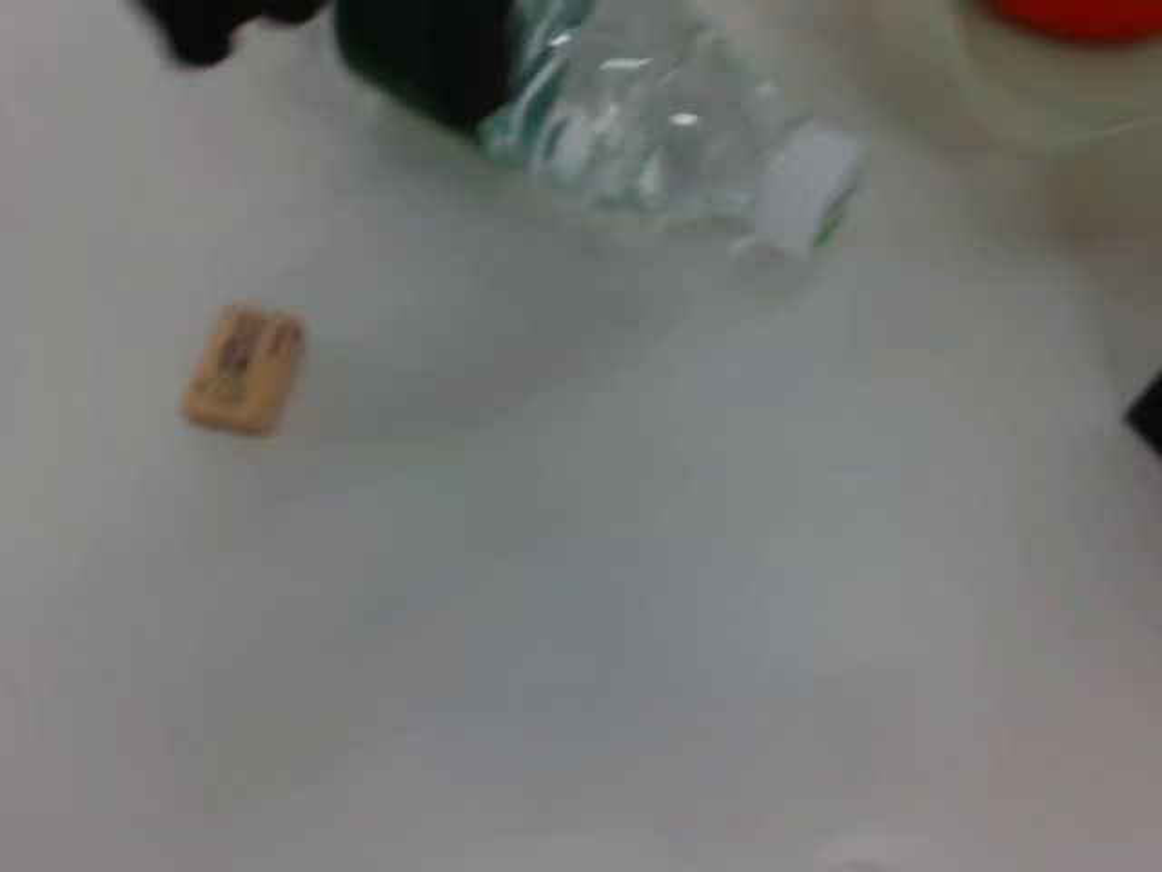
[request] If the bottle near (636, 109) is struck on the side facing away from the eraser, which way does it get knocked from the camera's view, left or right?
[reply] left
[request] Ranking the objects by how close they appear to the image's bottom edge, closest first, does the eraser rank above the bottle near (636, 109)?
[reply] yes
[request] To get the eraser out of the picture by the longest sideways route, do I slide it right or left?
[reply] right
